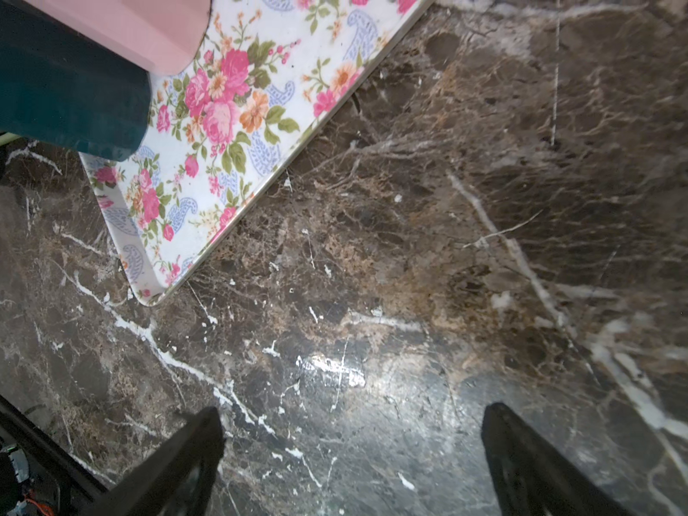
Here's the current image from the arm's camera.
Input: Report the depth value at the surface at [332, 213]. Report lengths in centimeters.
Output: 17.0 cm
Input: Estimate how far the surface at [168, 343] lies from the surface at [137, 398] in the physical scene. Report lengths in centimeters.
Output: 7.1 cm
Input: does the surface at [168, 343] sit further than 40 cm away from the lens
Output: no
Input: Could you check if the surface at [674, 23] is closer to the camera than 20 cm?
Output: yes
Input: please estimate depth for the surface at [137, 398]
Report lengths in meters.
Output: 0.269 m
